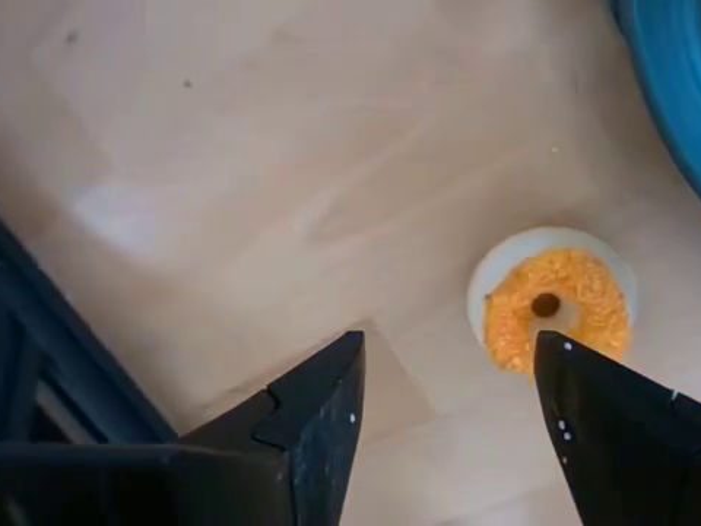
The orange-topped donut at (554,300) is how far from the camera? 13.6 cm.
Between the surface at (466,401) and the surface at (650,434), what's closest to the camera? The surface at (650,434).
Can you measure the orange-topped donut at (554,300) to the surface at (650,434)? 8.2 cm.
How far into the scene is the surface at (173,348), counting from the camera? 20.3 cm.
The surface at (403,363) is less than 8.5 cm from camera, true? No.
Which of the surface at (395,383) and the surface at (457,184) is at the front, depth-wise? The surface at (457,184).
